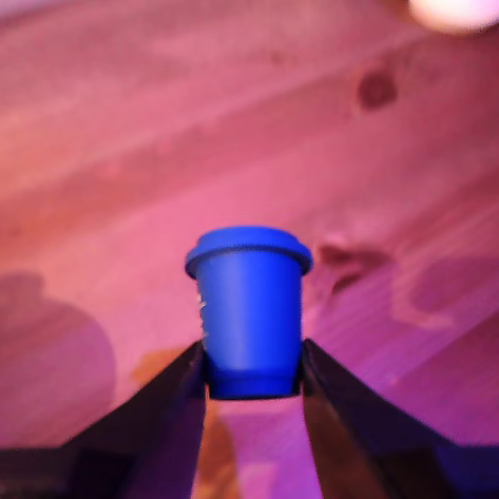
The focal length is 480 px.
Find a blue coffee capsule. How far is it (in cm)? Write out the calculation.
Location: (248, 309)
Edges: (248, 226), (248, 399)
Size in pixels = 399 − 226 = 173 px
Physical size ≈ 4.1 cm
Distance from the camera = focal length × physical size ÷ size in pixels = 480 × 4.1 ÷ 173 = 11.4 cm
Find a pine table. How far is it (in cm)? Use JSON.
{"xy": [50, 183], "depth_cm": 26.5}
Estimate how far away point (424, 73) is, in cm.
33.3
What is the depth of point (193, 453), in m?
0.11
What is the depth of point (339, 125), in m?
0.30
